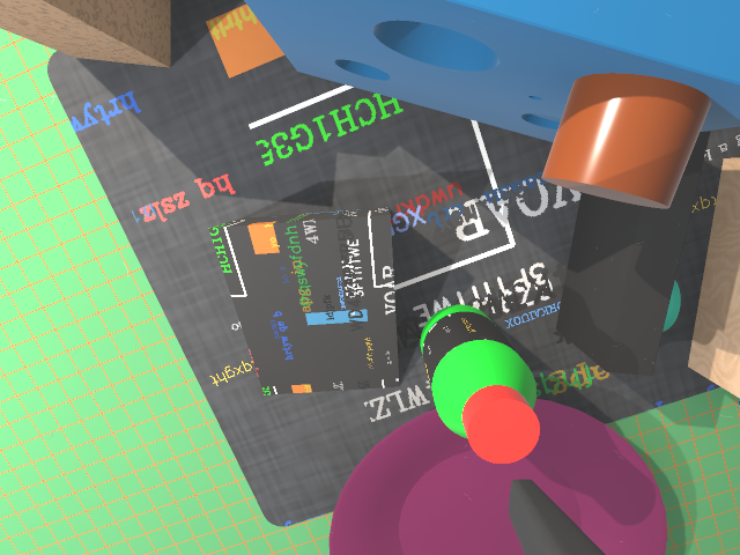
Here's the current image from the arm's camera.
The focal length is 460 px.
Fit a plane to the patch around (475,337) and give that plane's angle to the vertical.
about 0 degrees
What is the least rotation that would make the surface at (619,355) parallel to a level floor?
about 0 degrees
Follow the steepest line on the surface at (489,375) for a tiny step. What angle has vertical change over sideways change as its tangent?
about 61 degrees
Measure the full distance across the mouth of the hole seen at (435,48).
about 43mm
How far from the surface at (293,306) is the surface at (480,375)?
about 110mm
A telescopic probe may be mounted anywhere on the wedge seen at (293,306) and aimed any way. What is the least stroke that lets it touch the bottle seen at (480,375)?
about 15mm
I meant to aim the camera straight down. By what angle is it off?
about 12 degrees
